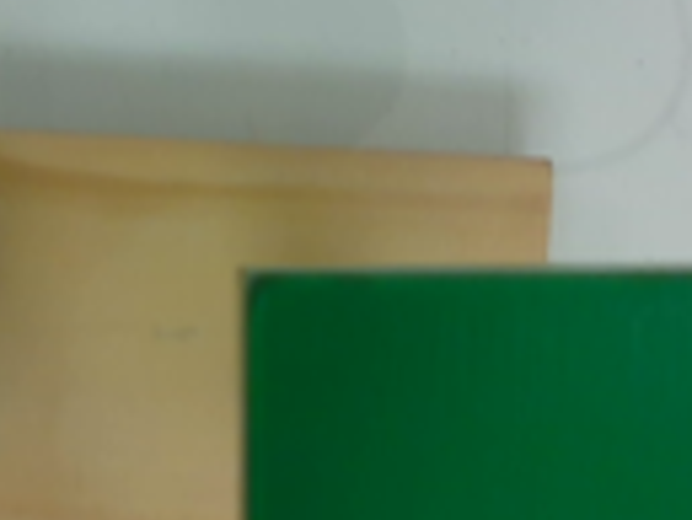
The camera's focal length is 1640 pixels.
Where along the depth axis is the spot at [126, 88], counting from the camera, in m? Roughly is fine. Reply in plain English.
The scene depth at the spot at [126, 88] is 0.31 m.

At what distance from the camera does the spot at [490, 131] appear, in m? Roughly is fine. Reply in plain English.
By my estimate, the spot at [490, 131] is 0.32 m from the camera.

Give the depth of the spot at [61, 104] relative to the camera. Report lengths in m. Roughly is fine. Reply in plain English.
Looking through the camera, the spot at [61, 104] is about 0.30 m away.

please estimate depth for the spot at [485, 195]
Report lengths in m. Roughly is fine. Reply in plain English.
Seen from the camera, the spot at [485, 195] lies at a depth of 0.30 m.

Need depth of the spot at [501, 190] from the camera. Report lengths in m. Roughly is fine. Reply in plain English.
Measured from the camera, the spot at [501, 190] is 0.30 m away.

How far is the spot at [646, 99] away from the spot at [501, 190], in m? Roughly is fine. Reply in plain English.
As the crow flies, the spot at [646, 99] to the spot at [501, 190] is 0.04 m.

